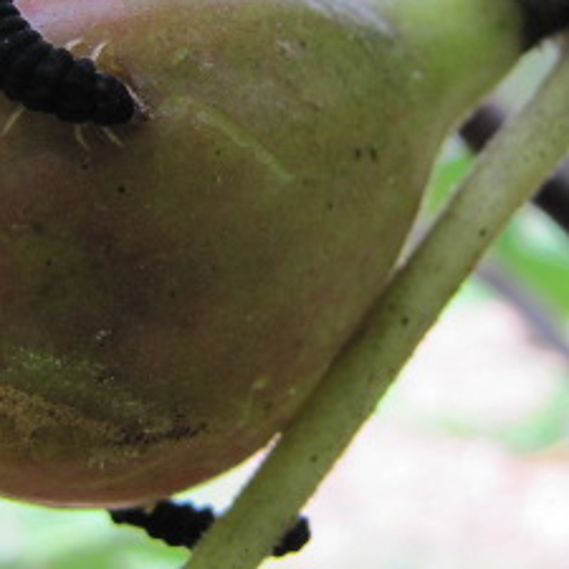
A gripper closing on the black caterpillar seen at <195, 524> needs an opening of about 3 mm.
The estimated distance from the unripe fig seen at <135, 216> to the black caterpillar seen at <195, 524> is 31 mm.
